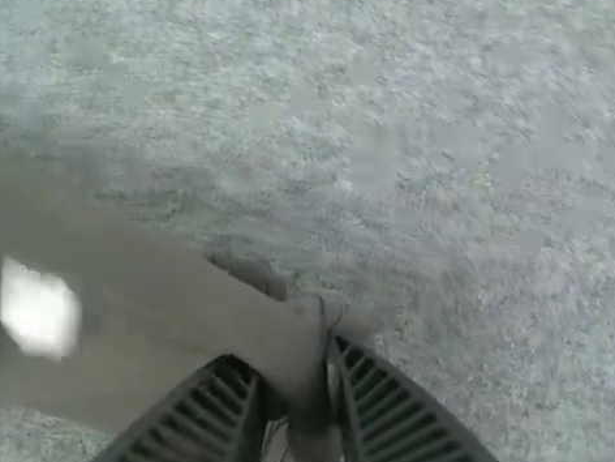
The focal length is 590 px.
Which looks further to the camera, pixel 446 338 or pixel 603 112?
pixel 603 112

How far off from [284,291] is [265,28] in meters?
0.13

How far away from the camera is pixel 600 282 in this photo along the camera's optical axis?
270 millimetres

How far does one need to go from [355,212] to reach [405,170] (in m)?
0.03

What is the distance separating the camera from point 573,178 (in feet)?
0.94

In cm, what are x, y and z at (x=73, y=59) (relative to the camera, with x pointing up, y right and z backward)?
(7.6, -10.3, -26.8)

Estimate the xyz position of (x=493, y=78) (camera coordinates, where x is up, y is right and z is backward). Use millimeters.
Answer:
(78, 95, -297)

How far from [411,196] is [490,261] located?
4.7 centimetres

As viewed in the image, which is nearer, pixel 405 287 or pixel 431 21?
pixel 405 287

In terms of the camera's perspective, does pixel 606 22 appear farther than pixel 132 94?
Yes

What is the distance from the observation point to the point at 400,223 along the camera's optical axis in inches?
10.46

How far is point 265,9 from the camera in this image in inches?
11.40

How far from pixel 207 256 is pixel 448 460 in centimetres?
17.5

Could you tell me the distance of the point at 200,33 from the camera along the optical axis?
0.921 feet

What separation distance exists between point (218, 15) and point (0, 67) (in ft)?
0.32

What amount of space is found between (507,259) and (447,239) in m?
0.03

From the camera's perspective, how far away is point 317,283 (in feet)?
0.83

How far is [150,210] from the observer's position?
25.2cm

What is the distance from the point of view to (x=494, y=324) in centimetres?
25.7

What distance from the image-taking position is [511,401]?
24.8 cm

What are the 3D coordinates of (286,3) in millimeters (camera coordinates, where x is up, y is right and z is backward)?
(113, -10, -293)
